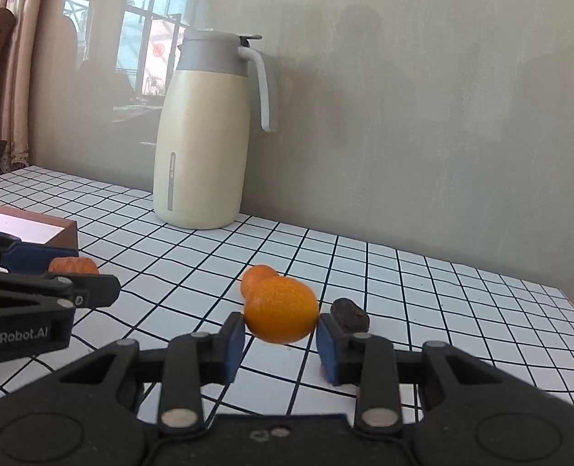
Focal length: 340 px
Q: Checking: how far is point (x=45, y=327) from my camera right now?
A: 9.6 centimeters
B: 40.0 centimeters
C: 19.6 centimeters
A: A
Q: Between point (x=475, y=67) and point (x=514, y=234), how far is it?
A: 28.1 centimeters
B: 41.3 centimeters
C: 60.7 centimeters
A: A
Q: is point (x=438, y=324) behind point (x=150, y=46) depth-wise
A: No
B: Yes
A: A
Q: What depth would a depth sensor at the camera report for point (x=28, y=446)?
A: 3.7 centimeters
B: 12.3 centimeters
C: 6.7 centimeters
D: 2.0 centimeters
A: A
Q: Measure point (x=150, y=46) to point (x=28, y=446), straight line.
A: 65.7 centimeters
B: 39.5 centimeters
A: A
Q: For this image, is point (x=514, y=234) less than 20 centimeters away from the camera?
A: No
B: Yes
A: A
